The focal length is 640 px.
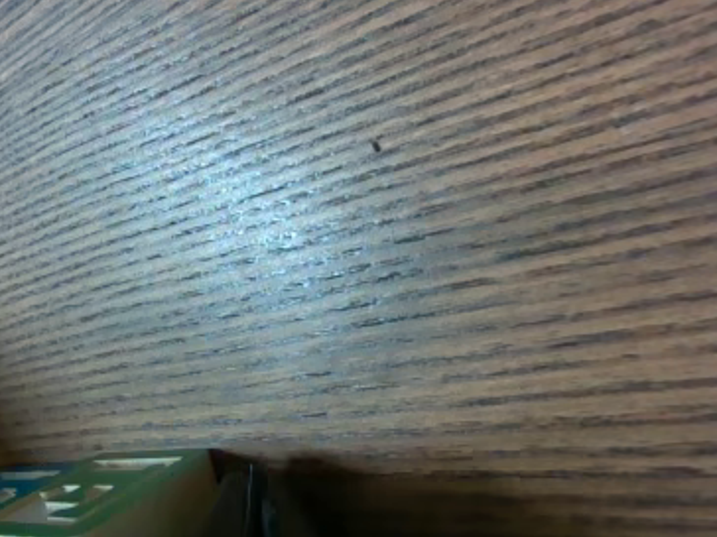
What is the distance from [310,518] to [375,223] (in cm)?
4.6

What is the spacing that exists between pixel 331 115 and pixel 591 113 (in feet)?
0.10

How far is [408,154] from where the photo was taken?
3.16 inches

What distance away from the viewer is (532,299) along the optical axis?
7.8cm

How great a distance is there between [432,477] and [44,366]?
77 millimetres

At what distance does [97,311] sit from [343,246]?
50mm

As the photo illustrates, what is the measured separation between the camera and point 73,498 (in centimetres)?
9.2

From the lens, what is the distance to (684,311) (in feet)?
0.23

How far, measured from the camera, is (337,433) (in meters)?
0.09

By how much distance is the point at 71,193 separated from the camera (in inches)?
4.18

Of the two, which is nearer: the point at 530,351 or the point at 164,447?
the point at 530,351

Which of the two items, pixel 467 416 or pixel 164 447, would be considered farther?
pixel 164 447

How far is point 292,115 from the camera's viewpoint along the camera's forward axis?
8.6 cm

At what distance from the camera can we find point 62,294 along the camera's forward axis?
0.364 feet

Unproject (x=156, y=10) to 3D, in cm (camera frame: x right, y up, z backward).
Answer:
(-3.0, 3.9, -9.3)

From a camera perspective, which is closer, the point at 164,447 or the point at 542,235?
the point at 542,235

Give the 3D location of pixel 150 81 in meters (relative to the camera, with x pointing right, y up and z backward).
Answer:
(-0.032, 0.029, -0.095)

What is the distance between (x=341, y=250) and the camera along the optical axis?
0.09 metres

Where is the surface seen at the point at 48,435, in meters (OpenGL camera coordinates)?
(-0.062, -0.033, -0.119)

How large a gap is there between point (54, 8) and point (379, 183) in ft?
0.21
